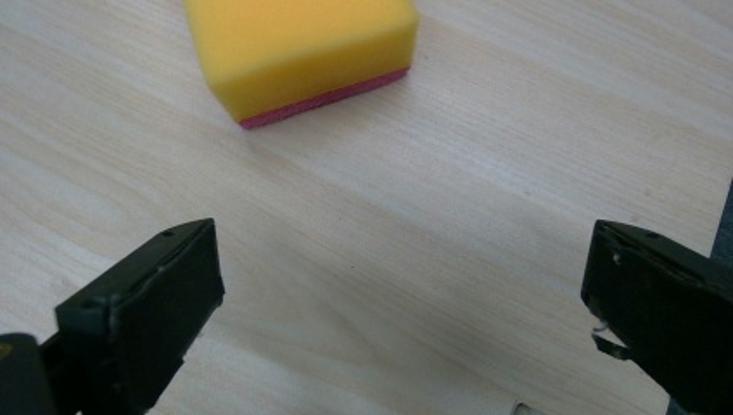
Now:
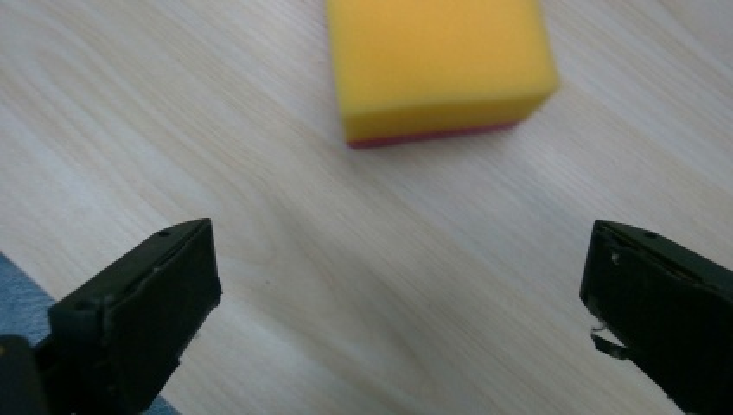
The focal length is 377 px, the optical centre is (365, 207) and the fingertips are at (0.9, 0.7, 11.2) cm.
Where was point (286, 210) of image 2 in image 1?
[190, 203]
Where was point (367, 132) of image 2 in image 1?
[251, 105]
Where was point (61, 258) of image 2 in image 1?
out of view
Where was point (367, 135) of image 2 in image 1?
[253, 110]
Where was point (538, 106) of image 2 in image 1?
[416, 47]
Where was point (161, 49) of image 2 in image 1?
[42, 75]
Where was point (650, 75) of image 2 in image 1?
[523, 5]
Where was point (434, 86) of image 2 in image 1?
[295, 40]
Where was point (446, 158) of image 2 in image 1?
[343, 120]
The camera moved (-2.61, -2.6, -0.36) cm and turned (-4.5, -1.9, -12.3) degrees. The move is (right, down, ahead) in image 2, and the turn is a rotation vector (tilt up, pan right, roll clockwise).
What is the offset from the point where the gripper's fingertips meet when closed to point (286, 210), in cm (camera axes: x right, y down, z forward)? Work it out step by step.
Match in image 1: (190, 203)
Lens distortion: small
With the camera's turn undone = (190, 203) rotated by (4.5, 1.9, 12.3) degrees = (212, 138)
Parallax in x = 212 - 286 = -74 px
Pixels from centre = 212 - 365 = -153 px
Depth = (focal length * move right - pixels from centre * move ahead) / parallax = (377 * (-2.61) - (-153) * (-0.36)) / (-74) = (-983.97 - 55.08) / (-74) = -1039.05 / (-74) = 14.0 cm
Right of the camera = (x - centre x) * depth / focal length = (286 - 365) * 14.0 / 377 = -2.9 cm
Down from the camera = (y - centre y) * depth / focal length = (210 - 207) * 14.0 / 377 = 0.1 cm
Offset = (right, down, depth) - fingertips = (-2.9, 0.1, 14.0) - (0.9, 0.7, 11.2) = (-3.8, -0.6, 2.8) cm
Between the fingers? no
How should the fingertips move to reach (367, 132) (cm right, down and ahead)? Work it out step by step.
Match in image 1: (251, 105)
Lens distortion: small
With the camera's turn undone = (251, 105) rotated by (4.5, 1.9, 12.3) degrees = (289, 52)
Parallax in y = 52 - 132 = -80 px
Pixels from centre = 52 - 207 = -155 px
Depth = (focal length * move down - pixels from centre * move ahead) / parallax = (377 * (-2.6) - (-155) * (-0.36)) / (-80) = (-980.2 - 55.8) / (-80) = -1036 / (-80) = 12.9 cm
Right of the camera = (x - centre x) * depth / focal length = (367 - 365) * 12.9 / 377 = 0.1 cm
Down from the camera = (y - centre y) * depth / focal length = (132 - 207) * 12.9 / 377 = -2.6 cm
Offset = (right, down, depth) - fingertips = (0.1, -2.6, 12.9) - (0.9, 0.7, 11.2) = (-0.8, -3.3, 1.7) cm
Between the fingers? no
